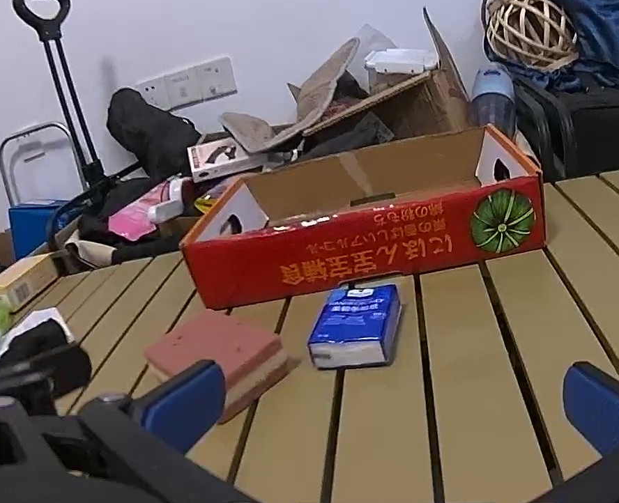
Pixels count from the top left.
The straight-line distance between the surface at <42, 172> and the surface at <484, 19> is 121.0 cm.
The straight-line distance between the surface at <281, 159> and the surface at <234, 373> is 49.3 cm.
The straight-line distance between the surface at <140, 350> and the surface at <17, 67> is 116.3 cm.
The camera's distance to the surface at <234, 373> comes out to 33.3 cm.
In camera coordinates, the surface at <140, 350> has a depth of 46.4 cm.
